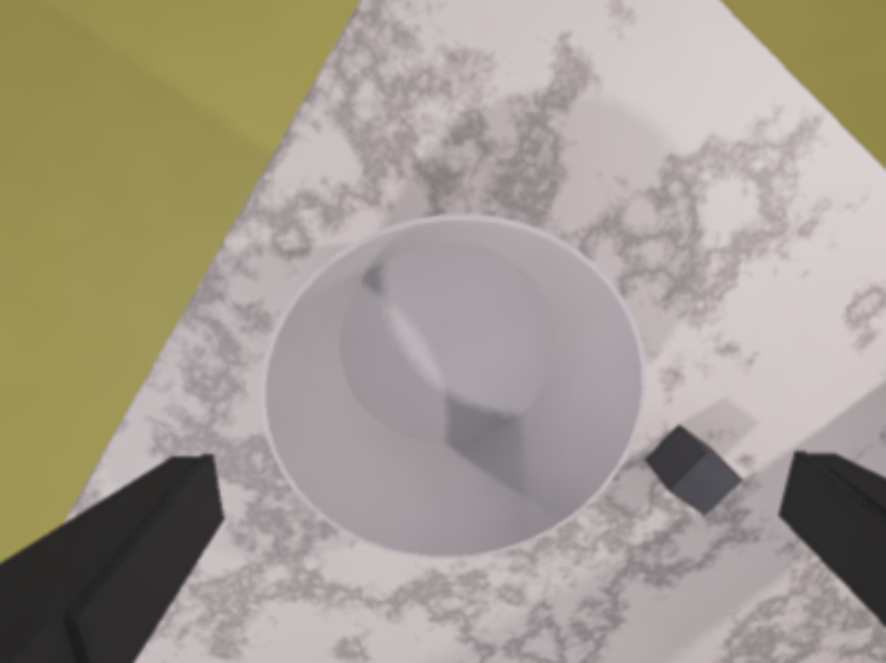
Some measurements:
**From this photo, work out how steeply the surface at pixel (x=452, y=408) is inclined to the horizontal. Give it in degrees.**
0

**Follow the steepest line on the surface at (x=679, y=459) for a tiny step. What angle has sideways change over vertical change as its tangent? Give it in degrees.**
1

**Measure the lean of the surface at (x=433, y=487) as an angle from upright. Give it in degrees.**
18

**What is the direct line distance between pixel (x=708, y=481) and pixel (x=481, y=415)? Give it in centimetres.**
17.9

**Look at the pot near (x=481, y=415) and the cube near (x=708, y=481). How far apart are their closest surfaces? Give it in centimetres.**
9.8

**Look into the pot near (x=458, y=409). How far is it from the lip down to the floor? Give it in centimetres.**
8.7

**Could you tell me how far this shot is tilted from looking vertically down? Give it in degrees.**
21

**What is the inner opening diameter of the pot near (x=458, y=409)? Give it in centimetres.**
21.0

